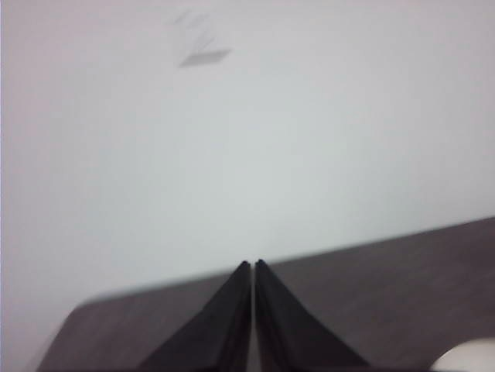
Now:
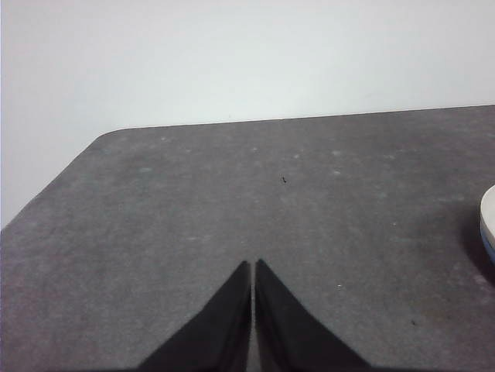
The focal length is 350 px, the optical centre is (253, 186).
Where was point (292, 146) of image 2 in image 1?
hidden
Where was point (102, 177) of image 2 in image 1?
out of view
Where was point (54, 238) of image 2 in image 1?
out of view
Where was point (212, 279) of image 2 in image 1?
out of view
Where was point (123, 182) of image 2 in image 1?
out of view
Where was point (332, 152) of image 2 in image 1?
hidden
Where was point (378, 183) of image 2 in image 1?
hidden
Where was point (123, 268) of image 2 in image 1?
out of view
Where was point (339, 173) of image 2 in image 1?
hidden
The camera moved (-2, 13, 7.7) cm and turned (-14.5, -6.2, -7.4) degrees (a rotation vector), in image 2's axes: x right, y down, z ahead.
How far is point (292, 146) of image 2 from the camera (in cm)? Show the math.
In image 1: hidden, so can't triangulate
Depth by eye ≈ 59.8 cm
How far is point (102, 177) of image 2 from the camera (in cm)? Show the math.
In image 1: out of view, so can't triangulate
Depth by eye ≈ 52.7 cm
